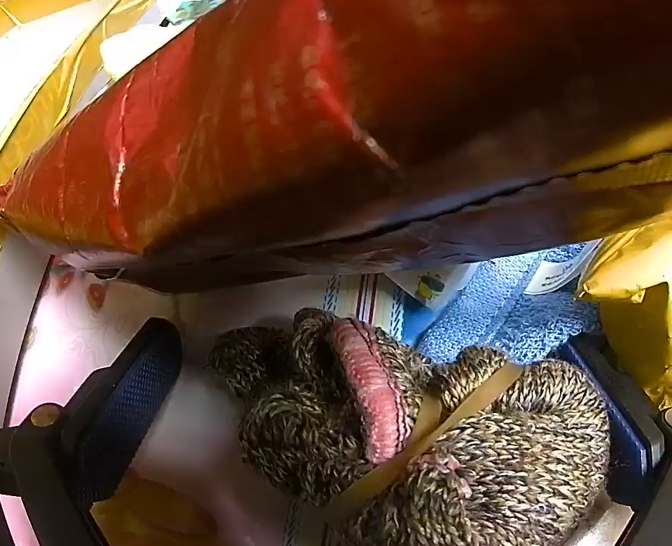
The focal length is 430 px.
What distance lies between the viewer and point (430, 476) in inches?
2.69

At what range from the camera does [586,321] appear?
10.4 cm

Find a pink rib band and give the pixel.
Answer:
[373, 390]

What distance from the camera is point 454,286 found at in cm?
11.7

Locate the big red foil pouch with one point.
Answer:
[472,30]

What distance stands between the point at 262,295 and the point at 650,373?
0.105 m

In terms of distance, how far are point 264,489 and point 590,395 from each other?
3.00 inches

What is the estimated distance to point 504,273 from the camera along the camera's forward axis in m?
0.117

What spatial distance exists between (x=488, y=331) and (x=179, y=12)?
225 millimetres

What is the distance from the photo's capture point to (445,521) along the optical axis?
0.064 metres

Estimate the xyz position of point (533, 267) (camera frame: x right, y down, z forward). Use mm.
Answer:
(57, 0, 116)

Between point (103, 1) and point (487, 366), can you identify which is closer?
point (487, 366)

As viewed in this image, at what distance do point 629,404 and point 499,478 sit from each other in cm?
3.3

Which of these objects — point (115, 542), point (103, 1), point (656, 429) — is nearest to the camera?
point (656, 429)

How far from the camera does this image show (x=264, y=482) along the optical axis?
0.097 m

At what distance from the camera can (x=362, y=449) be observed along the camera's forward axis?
77mm

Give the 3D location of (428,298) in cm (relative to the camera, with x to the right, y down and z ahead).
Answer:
(2.5, 0.7, 11.7)

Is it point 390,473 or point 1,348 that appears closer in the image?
point 390,473

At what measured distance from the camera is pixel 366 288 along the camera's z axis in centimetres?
12.0
